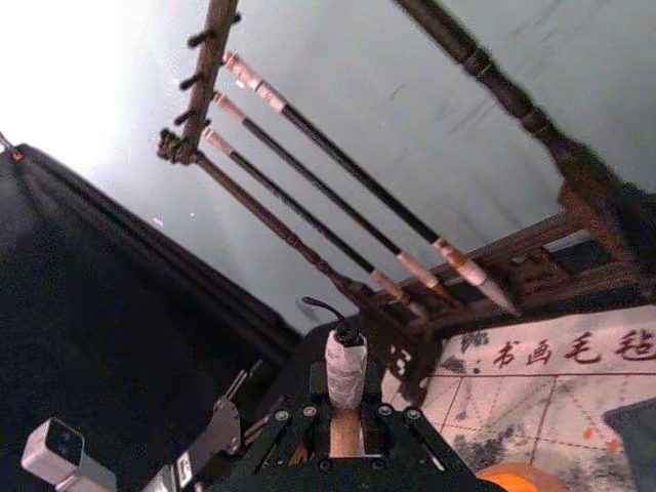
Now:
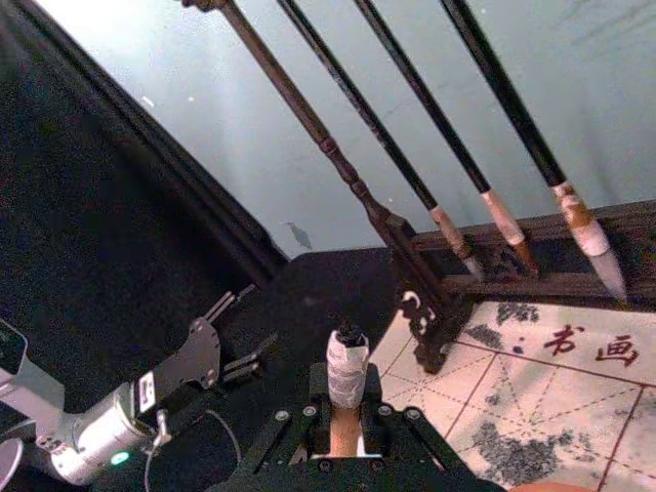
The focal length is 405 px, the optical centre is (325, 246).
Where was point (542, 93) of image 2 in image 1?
[444, 168]
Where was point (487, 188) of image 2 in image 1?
[399, 251]
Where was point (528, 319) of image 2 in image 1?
[481, 343]
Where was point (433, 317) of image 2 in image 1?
[408, 358]
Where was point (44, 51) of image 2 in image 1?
[70, 200]
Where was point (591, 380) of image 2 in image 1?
[524, 381]
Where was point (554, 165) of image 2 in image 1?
[427, 230]
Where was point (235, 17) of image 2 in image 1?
[208, 167]
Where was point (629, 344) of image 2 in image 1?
[546, 346]
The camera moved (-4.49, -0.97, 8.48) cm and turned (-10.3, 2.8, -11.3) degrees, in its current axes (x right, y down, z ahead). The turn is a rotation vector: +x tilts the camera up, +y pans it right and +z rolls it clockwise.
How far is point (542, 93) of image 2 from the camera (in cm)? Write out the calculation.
Match in image 1: (444, 168)
Lens distortion: small
Corrected for the turn = (444, 168) rotated by (10.3, -2.8, 11.3) degrees = (449, 116)
Shift in x = 449 − 542 = -93 px
Pixels from centre = 449 − 325 = 124 px
Depth = (focal length × move right − pixels from centre × move ahead) ÷ shift = (405 × (-4.49) − 124 × 8.48) ÷ (-93) = (-1818.45 − 1051.52) ÷ (-93) = -2869.97 ÷ (-93) = 30.9 cm
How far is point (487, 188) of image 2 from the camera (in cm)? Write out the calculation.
Match in image 1: (399, 251)
Lens distortion: small
Corrected for the turn = (399, 251) rotated by (10.3, -2.8, 11.3) degrees = (384, 191)
Shift in x = 384 − 487 = -103 px
Pixels from centre = 384 − 325 = 59 px
Depth = (focal length × move right − pixels from centre × move ahead) ÷ shift = (405 × (-4.49) − 59 × 8.48) ÷ (-103) = (-1818.45 − 500.32) ÷ (-103) = -2318.77 ÷ (-103) = 22.5 cm
